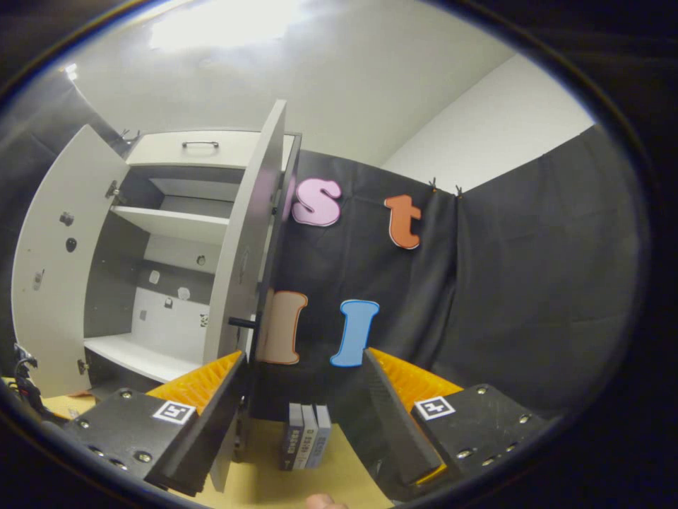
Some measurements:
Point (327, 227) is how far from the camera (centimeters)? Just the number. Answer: 87.4
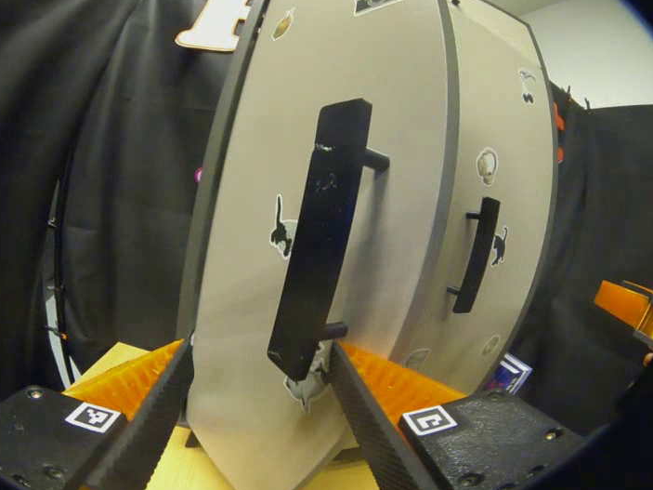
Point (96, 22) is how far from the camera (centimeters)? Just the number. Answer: 34.0
